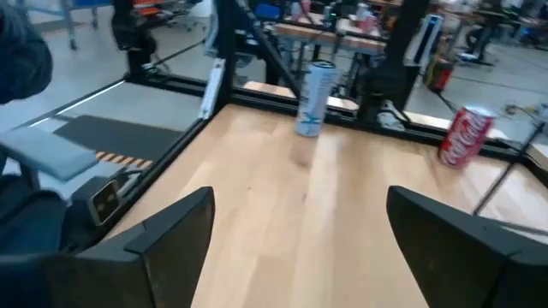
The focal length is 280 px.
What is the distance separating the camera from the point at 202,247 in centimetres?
9.0

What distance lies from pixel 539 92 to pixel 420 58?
2.158 m

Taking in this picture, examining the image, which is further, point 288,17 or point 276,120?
point 288,17

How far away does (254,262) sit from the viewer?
0.333m

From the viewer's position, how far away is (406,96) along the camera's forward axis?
2.770 m

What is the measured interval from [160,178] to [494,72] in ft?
19.917

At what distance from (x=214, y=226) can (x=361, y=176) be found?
0.285 metres

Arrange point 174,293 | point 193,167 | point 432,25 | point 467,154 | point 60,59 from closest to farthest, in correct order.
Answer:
point 174,293 < point 193,167 < point 467,154 < point 60,59 < point 432,25

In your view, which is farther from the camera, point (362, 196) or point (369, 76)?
point (369, 76)

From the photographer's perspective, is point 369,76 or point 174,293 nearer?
point 174,293

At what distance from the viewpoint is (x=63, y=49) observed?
344.0cm

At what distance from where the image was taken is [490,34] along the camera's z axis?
15.161 ft

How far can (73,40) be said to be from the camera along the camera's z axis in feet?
11.960

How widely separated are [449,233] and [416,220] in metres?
0.014

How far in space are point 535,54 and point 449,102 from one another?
320.9 cm

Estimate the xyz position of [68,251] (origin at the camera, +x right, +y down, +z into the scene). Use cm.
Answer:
(-22.9, 11.2, 30.8)

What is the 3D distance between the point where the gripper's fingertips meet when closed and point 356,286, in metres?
0.269

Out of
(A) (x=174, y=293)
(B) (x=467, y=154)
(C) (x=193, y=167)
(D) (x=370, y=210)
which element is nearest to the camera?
(A) (x=174, y=293)

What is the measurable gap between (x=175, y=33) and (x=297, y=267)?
5005 millimetres

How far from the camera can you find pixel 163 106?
97.24 inches

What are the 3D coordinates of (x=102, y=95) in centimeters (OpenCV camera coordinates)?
(-155.8, -52.3, 250.9)

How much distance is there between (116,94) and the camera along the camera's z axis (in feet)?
8.408

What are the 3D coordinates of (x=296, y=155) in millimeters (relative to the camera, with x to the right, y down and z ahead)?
(47, 5, 546)

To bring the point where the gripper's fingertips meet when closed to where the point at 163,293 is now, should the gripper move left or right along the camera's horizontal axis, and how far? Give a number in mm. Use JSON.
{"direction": "left", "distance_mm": 37}

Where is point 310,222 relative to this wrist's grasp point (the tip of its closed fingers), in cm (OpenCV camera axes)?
(4.4, 8.3, 28.9)

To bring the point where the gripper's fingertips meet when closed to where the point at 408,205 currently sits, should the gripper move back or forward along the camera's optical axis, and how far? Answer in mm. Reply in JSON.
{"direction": "back", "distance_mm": 18}

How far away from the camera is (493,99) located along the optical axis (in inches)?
144.89
